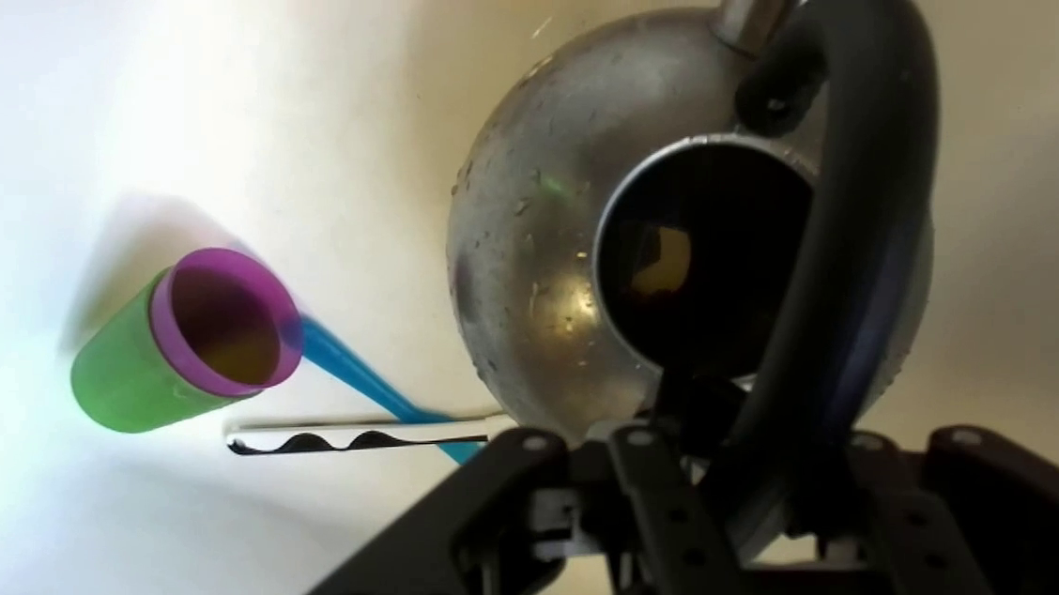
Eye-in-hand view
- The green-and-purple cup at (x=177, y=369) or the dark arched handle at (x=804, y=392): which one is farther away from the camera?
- The green-and-purple cup.
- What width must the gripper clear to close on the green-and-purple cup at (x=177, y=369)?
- ~6.7 centimeters.
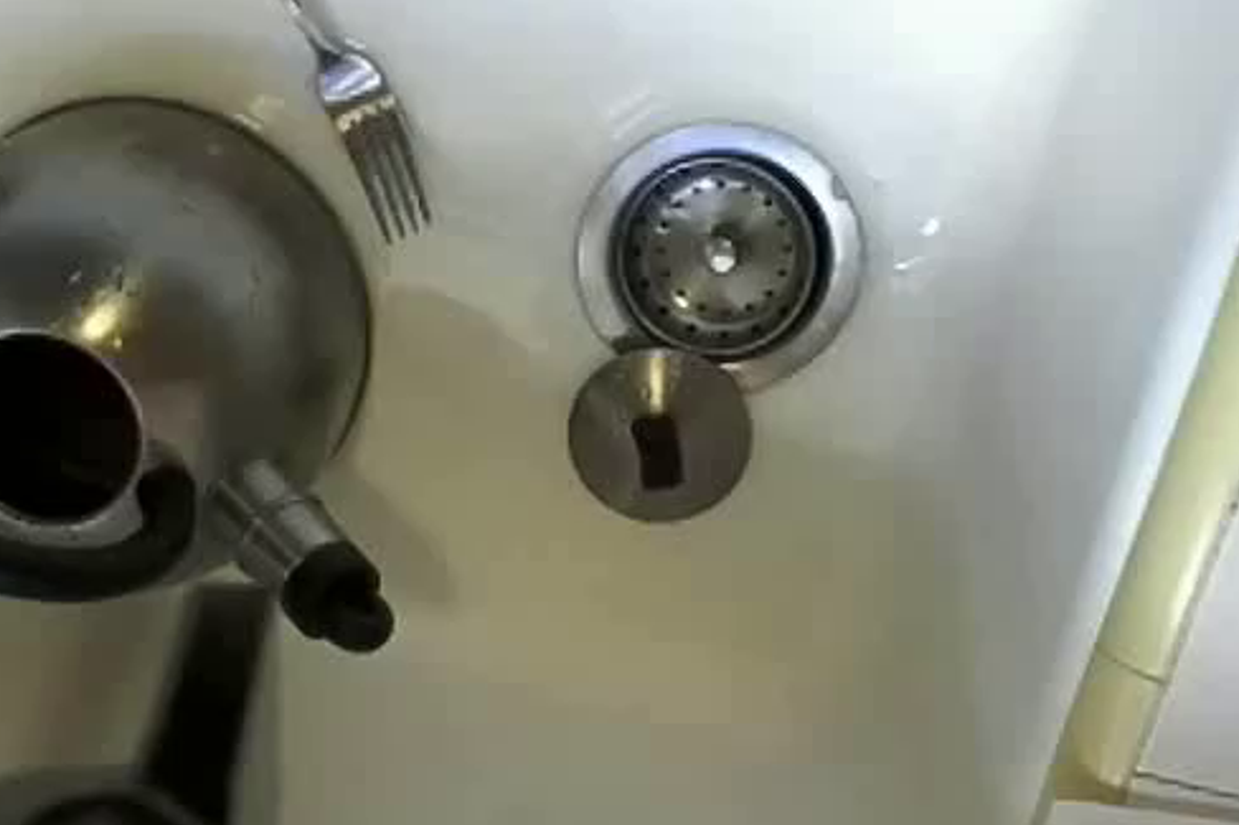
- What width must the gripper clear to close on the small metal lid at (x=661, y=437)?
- ~7.3 centimeters.
